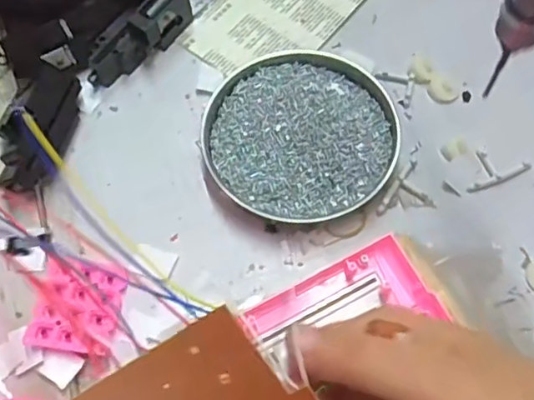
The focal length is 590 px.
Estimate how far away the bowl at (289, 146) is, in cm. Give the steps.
Opposite edges: (200, 136), (401, 136)
Actual size ≈ 14.6 cm
Size in pixels = 401 - 200 = 201 px
Distance = focal length · actual size / size in pixels = 590 · 14.6 / 201 = 42.9 cm
